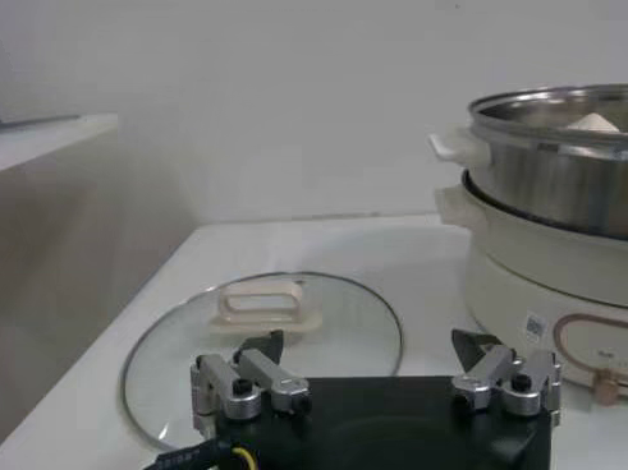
Operator: How much distance separates the camera from the surface at column 166, row 100? In inches, please. Don't use digits.
Robot: twenty-eight inches
Operator: How much distance separates the camera from the surface at column 177, row 342? In inches, please. Don't use digits.
Robot: eighteen inches
Operator: How much distance separates the camera from the surface at column 28, row 376? In inches, please. Don't use digits.
Robot: thirty-nine inches
Operator: How much distance separates the camera from the surface at column 407, row 373? In inches, please. Don't use digits.
Robot: fifteen inches
Operator: How much distance separates the camera from the surface at column 104, row 175? In inches, please. Don't use digits.
Robot: thirty inches
Operator: How much distance separates the camera from the surface at column 224, row 159? In inches, please. Don't use digits.
Robot: twenty-nine inches
Operator: How far apart, point to point, are the surface at column 104, row 175 and the surface at column 224, row 159? In inches, please. Don't use digits.
Robot: nine inches
